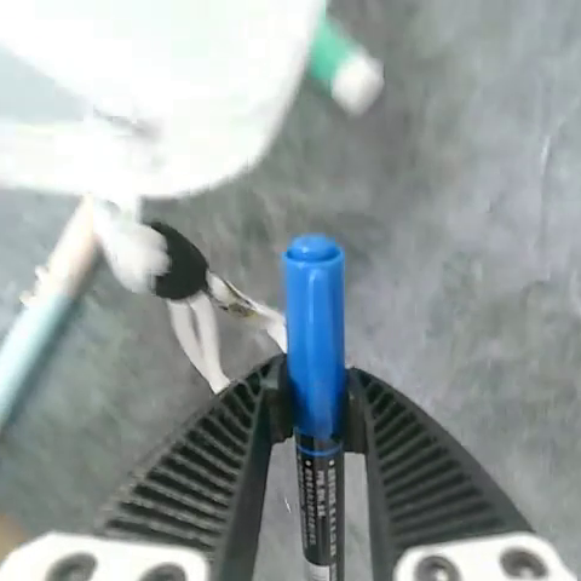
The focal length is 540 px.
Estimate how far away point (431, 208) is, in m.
0.228
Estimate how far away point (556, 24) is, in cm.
23.4
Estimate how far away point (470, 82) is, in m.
0.233
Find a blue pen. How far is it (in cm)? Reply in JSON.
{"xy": [316, 472], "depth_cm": 12.8}
